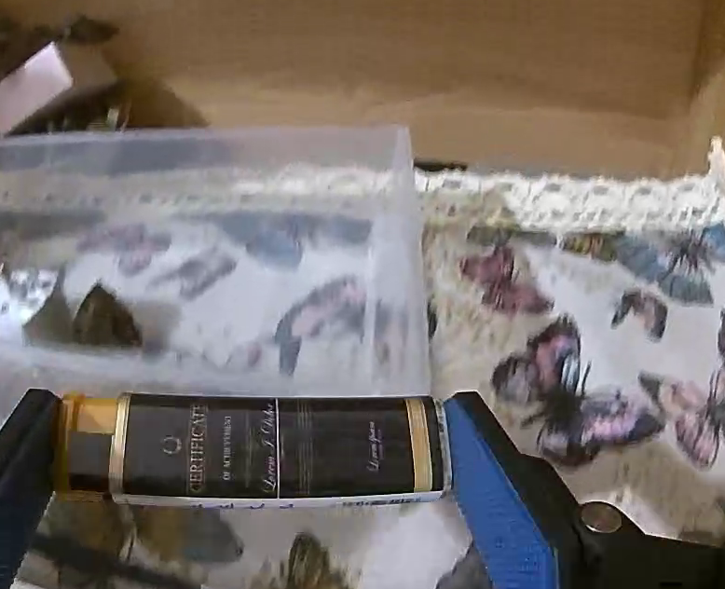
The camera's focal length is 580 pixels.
Q: Pixel (278, 579) and pixel (686, 33): distance? Measure in m. A rough figure will do. Just the number.
A: 0.41
Q: In the actual world, pixel (308, 63) is how far from pixel (595, 162)? Measure in m. A rough figure will do. Just the number.
A: 0.23
Q: What's the depth to pixel (278, 579)? Measure in m. A rough figure will do. Just the number.
A: 0.18
